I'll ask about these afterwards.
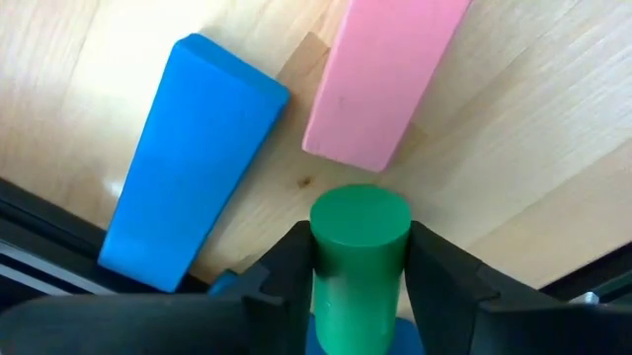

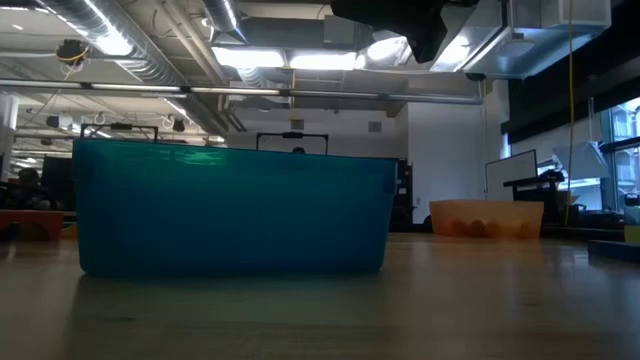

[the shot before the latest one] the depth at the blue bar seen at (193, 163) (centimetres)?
around 9.0 cm
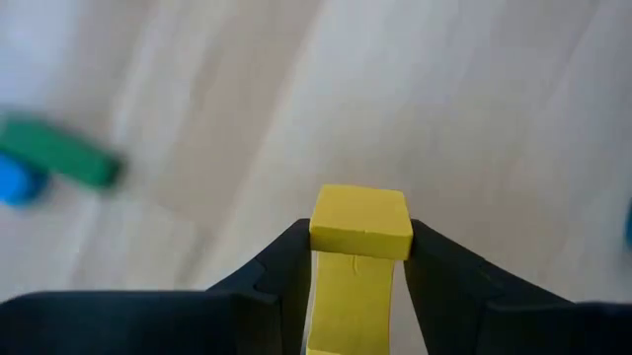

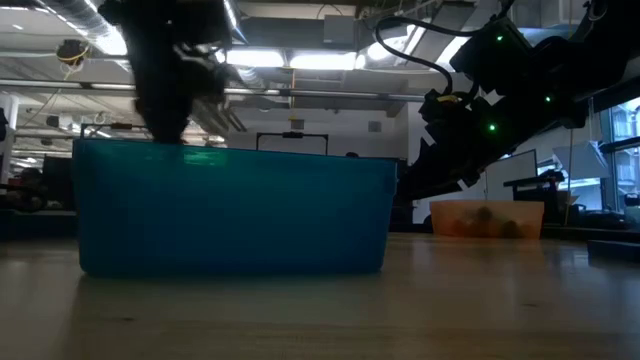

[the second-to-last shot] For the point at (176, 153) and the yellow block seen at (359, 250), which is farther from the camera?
the point at (176, 153)
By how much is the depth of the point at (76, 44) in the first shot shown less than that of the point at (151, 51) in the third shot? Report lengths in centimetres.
10.5 cm
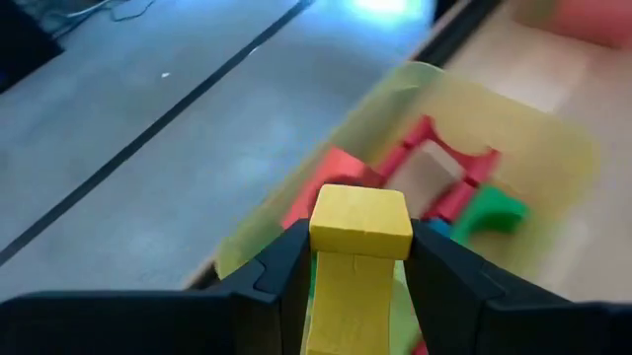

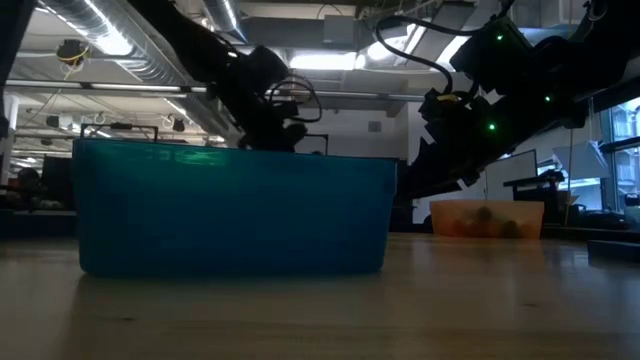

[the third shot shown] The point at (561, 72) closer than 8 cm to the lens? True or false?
false
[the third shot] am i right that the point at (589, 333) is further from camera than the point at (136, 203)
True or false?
false
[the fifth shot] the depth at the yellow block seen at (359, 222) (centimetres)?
around 9.6 cm
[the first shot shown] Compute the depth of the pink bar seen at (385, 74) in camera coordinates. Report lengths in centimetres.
around 7.6 cm
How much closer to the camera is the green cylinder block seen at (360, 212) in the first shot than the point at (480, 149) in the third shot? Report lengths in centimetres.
9.1 cm
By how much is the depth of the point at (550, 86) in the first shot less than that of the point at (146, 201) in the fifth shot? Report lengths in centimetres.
118.1 cm
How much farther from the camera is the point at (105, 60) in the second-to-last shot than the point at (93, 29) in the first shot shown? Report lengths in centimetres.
169.4 cm
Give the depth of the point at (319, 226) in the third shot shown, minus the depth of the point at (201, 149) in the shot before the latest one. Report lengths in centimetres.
-126.6 cm
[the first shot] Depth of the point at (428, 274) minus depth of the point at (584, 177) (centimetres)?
around -3.1 cm
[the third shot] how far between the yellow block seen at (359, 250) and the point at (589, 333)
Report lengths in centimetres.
around 6.0 cm
